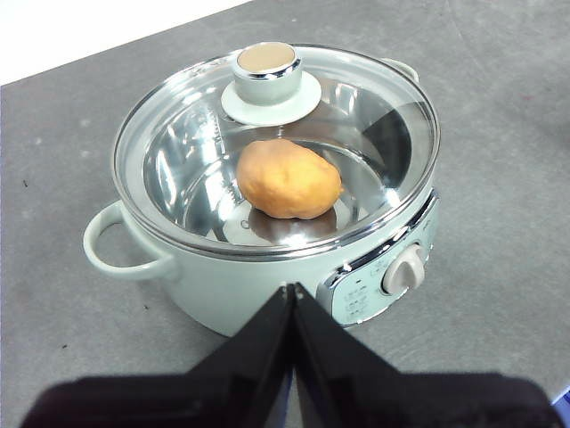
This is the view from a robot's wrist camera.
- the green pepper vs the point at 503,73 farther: not in frame
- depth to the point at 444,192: 0.43 m
